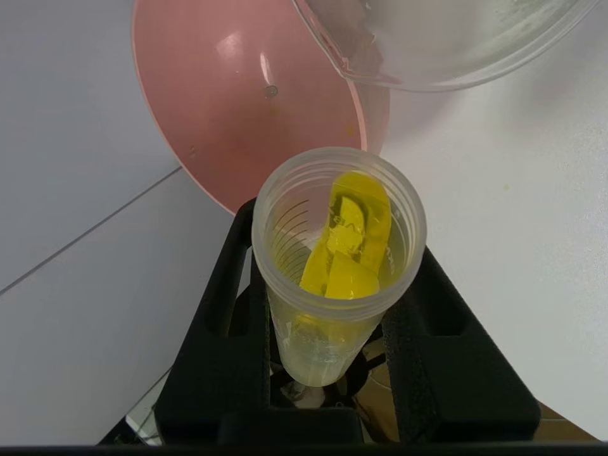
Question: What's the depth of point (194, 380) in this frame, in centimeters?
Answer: Approx. 6.9 centimeters.

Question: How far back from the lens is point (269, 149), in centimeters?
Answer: Approx. 27.8 centimeters.

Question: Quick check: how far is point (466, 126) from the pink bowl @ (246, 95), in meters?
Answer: Approx. 0.138 meters.

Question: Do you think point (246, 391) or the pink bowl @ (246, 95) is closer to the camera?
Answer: Point (246, 391).

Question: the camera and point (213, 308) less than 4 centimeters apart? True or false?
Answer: False.

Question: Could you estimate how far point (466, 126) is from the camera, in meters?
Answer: Approx. 0.226 meters.

